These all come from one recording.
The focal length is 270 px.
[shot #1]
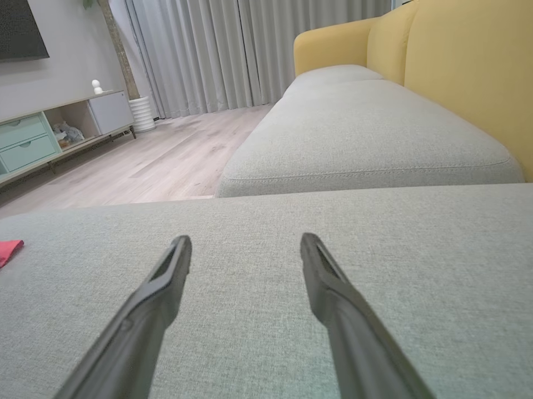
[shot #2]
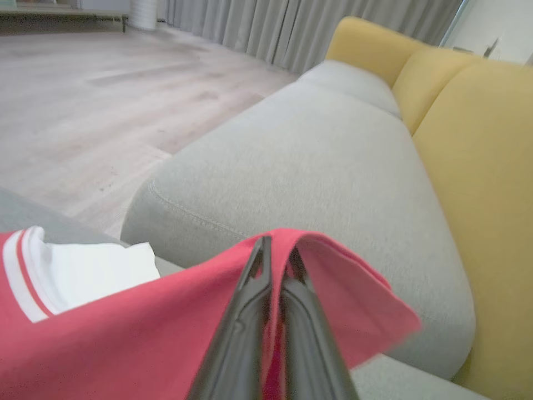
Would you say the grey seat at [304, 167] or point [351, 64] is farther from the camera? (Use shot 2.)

point [351, 64]

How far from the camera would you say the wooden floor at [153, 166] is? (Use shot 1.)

approximately 1858 mm

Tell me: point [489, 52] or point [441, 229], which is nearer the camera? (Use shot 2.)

point [441, 229]

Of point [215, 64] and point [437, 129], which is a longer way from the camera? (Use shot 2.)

point [215, 64]

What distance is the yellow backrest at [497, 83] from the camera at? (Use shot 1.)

approximately 600 mm

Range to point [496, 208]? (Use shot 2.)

approximately 487 mm

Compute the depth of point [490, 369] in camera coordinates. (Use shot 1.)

approximately 137 mm

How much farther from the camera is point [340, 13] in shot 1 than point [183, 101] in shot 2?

1402 mm

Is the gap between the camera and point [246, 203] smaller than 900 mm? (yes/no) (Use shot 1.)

yes

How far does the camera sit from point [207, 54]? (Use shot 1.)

approximately 3349 mm

